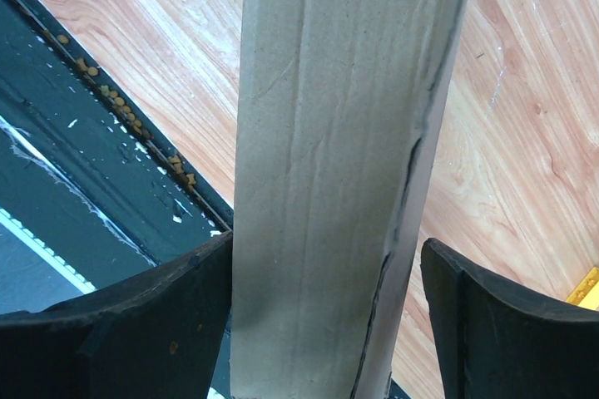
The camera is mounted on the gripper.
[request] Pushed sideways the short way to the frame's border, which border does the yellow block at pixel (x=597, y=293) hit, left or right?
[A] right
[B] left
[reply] A
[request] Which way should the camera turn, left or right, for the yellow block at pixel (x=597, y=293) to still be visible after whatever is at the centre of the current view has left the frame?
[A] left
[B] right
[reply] B
